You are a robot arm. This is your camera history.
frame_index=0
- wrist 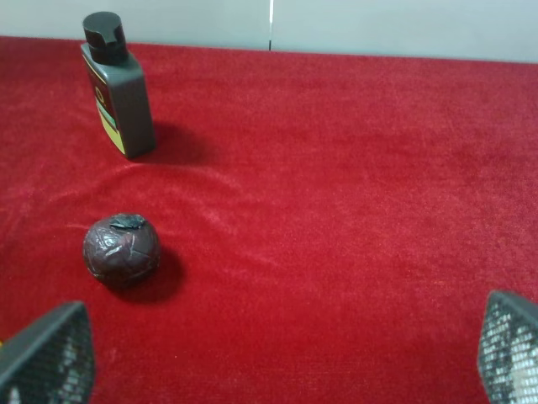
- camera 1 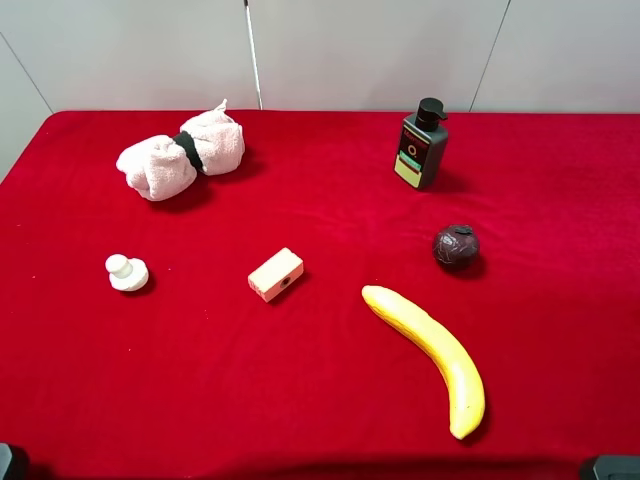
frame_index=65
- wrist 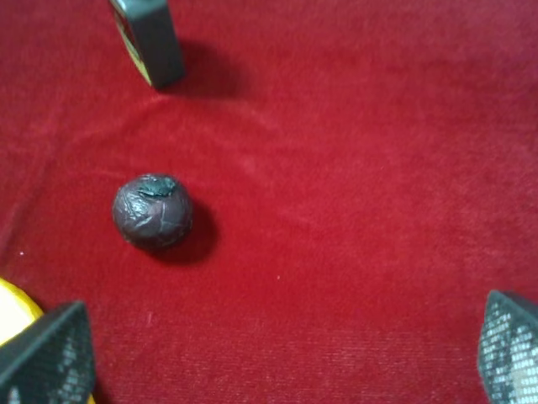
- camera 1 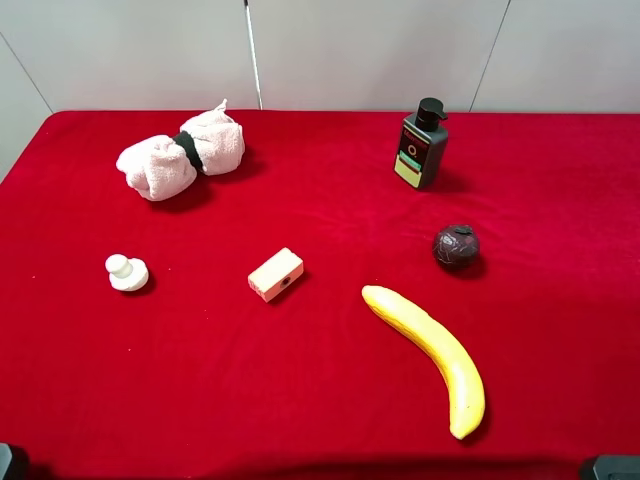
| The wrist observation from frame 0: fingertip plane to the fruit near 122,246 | 24.5 centimetres |
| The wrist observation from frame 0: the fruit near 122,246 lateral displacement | 11.3 centimetres left |
